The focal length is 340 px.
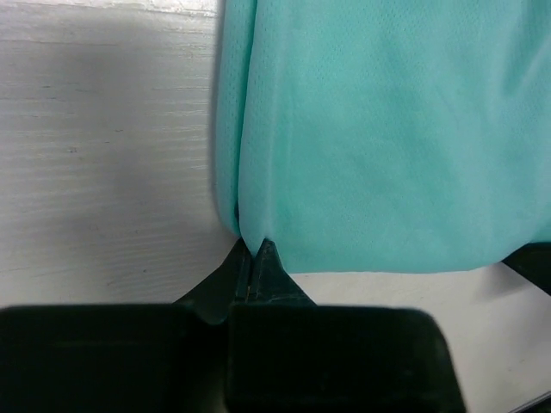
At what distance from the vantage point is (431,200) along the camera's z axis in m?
0.172

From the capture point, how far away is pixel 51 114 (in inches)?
4.02

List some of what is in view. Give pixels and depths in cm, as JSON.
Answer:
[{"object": "cloth", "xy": [378, 137], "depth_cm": 14.5}]

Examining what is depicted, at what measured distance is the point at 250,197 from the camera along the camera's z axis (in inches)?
5.25

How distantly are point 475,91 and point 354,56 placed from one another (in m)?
0.067

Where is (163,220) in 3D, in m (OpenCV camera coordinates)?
(-0.041, 0.004, 0.131)

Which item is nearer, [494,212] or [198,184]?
[198,184]

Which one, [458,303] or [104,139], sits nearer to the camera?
[104,139]

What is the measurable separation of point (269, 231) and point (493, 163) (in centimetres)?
12.8

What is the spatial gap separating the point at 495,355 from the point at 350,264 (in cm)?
25.4

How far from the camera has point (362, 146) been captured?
0.144 meters

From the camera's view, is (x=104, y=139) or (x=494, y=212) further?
(x=494, y=212)

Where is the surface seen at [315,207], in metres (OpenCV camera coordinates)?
(0.020, -0.001, 0.149)

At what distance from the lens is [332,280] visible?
185 mm

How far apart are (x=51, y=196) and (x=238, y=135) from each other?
6.7cm

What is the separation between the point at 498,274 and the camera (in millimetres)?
254

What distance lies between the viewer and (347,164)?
0.478 feet

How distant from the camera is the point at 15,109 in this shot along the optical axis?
9.8 centimetres
